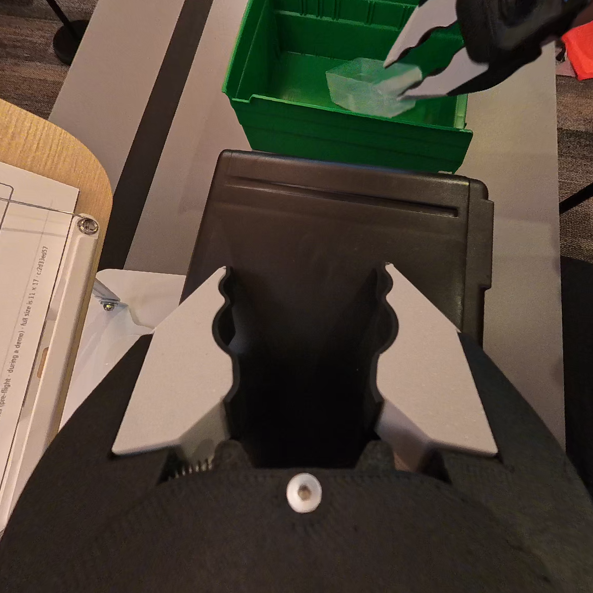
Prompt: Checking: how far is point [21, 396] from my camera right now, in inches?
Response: 7 in.

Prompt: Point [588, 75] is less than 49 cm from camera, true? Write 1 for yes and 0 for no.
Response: 0

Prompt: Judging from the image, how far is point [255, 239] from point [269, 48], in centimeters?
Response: It's about 42 cm.

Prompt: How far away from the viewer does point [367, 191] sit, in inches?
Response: About 6 in.

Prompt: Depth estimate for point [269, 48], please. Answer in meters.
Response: Approximately 0.41 m.

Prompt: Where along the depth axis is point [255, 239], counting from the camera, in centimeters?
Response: 16 cm.

